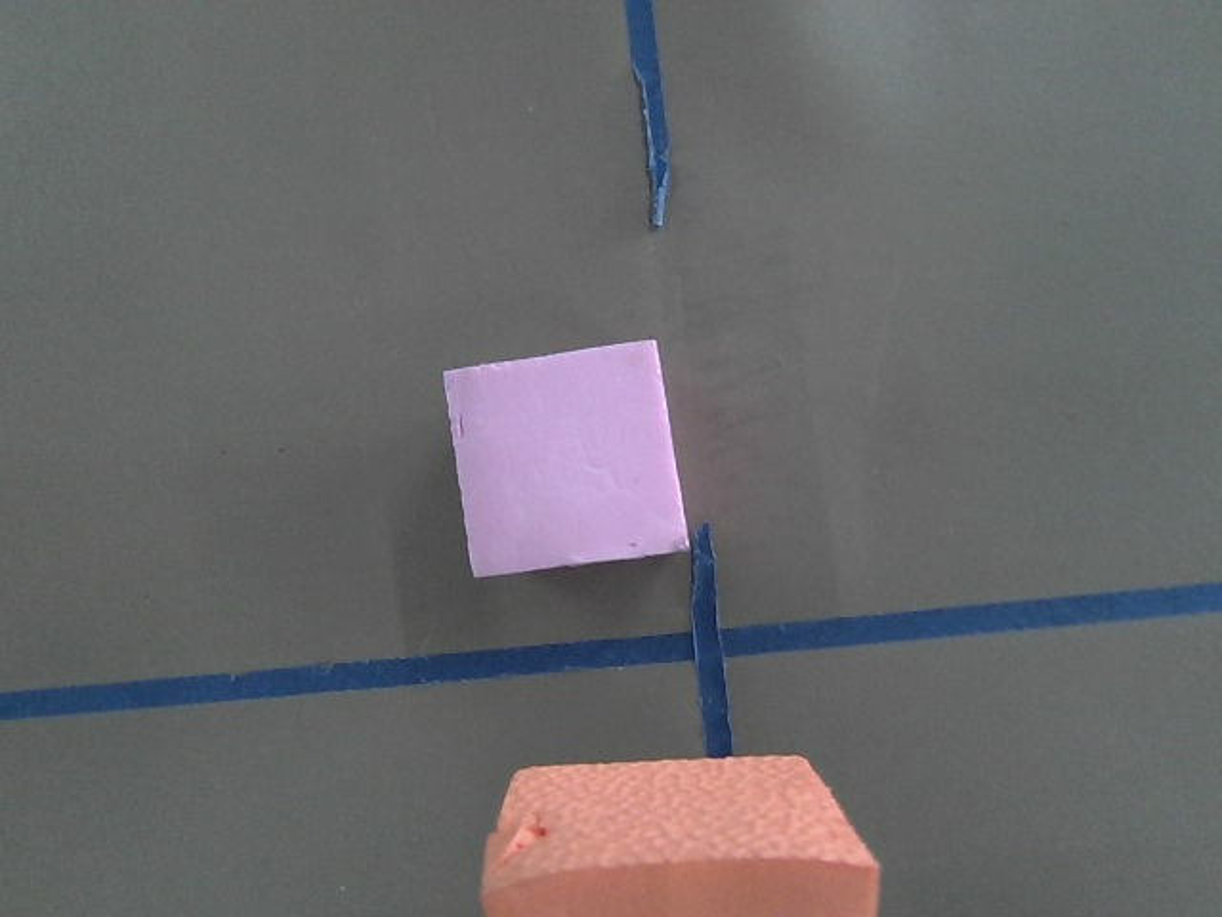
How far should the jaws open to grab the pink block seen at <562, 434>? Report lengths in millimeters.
approx. 61 millimeters
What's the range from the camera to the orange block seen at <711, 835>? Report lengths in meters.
approx. 0.128 meters
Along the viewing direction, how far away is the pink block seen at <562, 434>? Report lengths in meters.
approx. 0.253 meters
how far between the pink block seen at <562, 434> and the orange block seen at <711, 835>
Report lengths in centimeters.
approx. 14.2 centimeters
